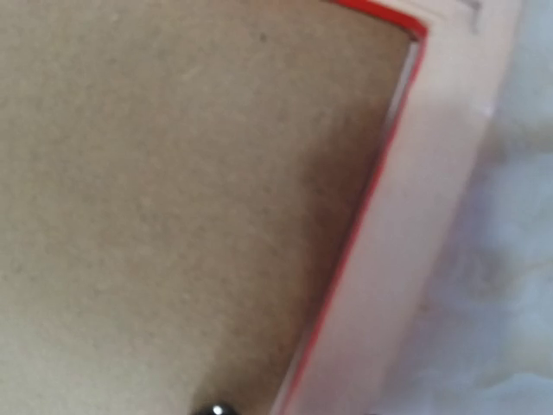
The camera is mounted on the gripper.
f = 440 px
the point at (61, 25) observed depth ... 85 mm.
straight-line distance the point at (319, 106) to the point at (15, 327) ... 85 mm.
the point at (15, 327) observed depth ... 94 mm.
distance from the point at (430, 252) to the point at (54, 136) ... 80 mm.
